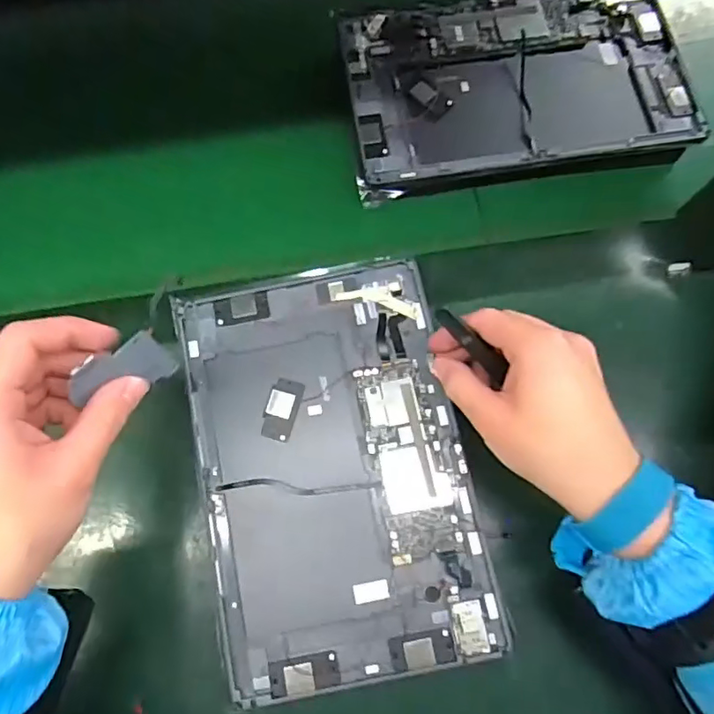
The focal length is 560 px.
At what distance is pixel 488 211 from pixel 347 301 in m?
0.172

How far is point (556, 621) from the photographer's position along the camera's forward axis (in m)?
0.340

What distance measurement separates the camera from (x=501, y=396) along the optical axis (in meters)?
0.304

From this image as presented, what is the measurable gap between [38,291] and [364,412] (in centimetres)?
28.0

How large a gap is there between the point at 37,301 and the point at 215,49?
261 mm

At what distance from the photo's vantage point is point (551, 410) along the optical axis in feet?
0.917

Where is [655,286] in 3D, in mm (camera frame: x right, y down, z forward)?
(205, -48, 399)

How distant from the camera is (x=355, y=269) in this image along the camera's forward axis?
39.1cm

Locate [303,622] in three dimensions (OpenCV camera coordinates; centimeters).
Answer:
(-3.2, 16.1, 33.1)

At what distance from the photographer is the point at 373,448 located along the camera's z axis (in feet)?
1.170

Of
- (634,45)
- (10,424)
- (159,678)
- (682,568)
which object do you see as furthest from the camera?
(634,45)

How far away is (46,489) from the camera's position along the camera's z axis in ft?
0.755

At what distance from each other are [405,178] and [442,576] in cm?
27.5

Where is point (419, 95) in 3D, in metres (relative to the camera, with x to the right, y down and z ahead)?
(0.047, -0.199, 0.435)

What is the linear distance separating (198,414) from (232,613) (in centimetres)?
12.3

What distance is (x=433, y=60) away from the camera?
446mm

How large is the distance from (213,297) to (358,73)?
21.5 cm

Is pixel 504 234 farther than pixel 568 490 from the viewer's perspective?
Yes

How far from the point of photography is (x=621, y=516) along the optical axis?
0.927 ft

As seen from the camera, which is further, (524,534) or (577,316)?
(577,316)

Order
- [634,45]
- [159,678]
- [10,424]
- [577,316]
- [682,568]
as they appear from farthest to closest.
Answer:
[634,45] > [577,316] > [159,678] > [682,568] > [10,424]

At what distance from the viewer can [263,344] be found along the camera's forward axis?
375 millimetres

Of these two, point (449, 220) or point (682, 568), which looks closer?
point (682, 568)
